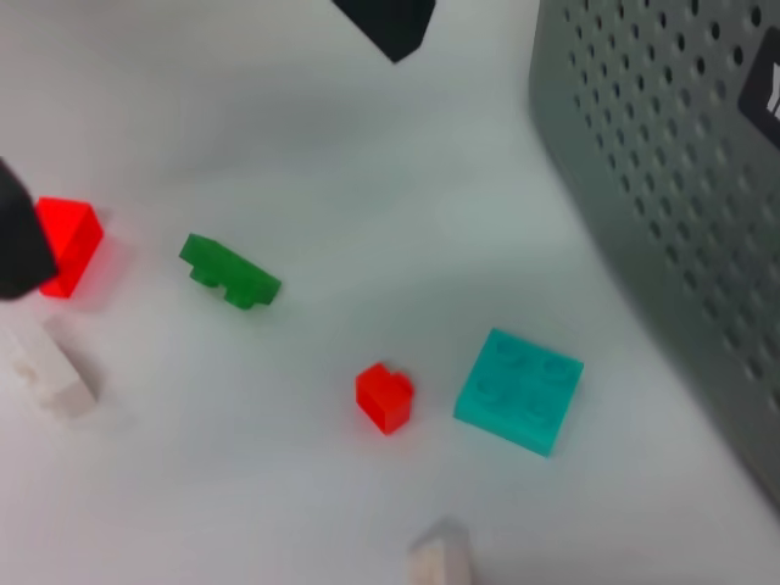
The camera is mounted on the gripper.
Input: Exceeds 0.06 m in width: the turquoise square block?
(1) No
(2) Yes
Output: (1)
